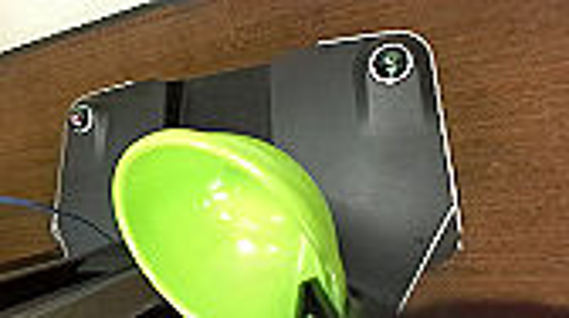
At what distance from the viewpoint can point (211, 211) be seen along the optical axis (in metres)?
0.177

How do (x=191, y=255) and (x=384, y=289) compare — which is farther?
(x=384, y=289)

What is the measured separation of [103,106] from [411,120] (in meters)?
0.531

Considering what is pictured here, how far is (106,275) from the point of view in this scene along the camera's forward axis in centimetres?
24.2

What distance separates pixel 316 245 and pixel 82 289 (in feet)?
0.649

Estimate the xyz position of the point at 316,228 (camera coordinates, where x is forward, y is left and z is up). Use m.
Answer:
(0.128, -0.014, -0.029)

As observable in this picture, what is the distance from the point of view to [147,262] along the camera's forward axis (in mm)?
152

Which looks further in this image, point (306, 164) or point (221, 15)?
point (221, 15)

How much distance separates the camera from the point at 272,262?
0.170 m

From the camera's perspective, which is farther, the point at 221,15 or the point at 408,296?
the point at 221,15

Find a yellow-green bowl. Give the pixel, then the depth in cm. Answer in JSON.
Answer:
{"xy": [228, 228], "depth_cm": 17.6}

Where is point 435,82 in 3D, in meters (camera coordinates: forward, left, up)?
(0.400, -0.198, 0.100)

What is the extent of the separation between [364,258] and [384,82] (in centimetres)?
23.4

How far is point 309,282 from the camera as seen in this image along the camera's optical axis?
5.26 inches

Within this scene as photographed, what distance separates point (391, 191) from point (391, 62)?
0.563ft

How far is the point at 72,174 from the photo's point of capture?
0.565 metres

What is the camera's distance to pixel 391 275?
37.0 cm

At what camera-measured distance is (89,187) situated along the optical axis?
1.798 ft
